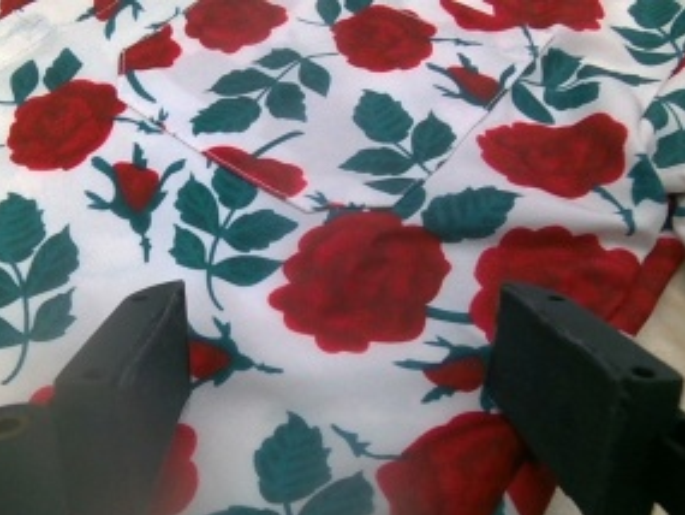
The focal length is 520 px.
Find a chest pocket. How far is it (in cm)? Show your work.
Pixel: (325, 92)
Edges: (130, 105), (489, 105)
Span in the image = 489 − 130 = 359 px
True span ≈ 10.0 cm
Depth = focal length × true span ÷ span in the image = 520 × 10.0 ÷ 359 = 14.5 cm
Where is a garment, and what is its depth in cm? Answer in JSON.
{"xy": [349, 160], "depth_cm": 13.5}
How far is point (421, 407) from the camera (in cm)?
10.3
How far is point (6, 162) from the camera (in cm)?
13.7
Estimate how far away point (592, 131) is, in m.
0.13
